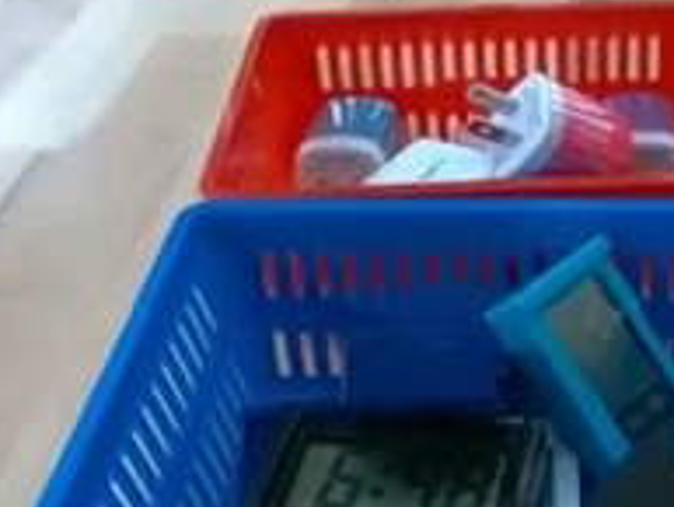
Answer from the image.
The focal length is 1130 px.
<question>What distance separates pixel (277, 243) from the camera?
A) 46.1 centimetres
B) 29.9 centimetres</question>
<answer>B) 29.9 centimetres</answer>
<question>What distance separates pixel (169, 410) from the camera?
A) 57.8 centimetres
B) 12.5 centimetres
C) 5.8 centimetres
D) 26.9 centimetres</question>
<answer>D) 26.9 centimetres</answer>
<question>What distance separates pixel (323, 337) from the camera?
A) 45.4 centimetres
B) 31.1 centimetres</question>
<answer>B) 31.1 centimetres</answer>
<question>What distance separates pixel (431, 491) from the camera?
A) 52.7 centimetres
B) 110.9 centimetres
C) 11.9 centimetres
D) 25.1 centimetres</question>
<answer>D) 25.1 centimetres</answer>
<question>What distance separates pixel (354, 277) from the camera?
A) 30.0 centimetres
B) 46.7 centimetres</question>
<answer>A) 30.0 centimetres</answer>
